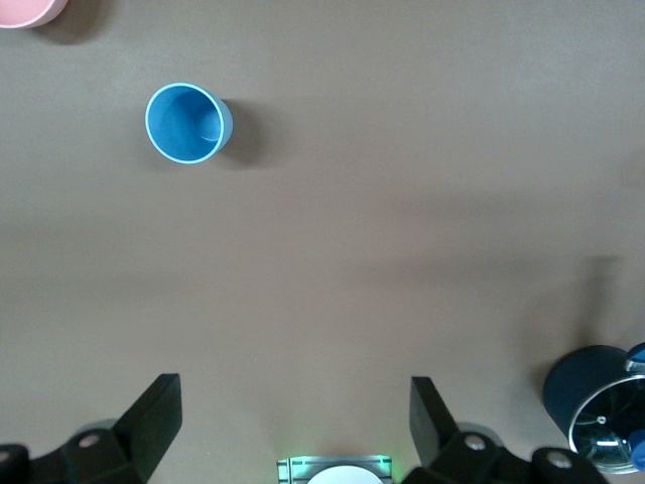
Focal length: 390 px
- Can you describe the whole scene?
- A plain greyish surface is seen from above, with a light blue cup in the upper left and part of a pink item at the top left corner. A dark blue container with a shiny rim is at the lower right, partly cut off by the edge. Two black gripper fingers reach in from the bottom, with a white rounded part and a greenish clear piece between them.
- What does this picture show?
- It shows a robot gripper's view of a grey surface with a blue cup, part of a pink item and a dark blue container on it.
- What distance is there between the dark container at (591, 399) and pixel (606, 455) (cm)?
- 11 centimeters
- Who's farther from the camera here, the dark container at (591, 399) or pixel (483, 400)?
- pixel (483, 400)
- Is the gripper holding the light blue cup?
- No, the cup is away from the gripper fingers.
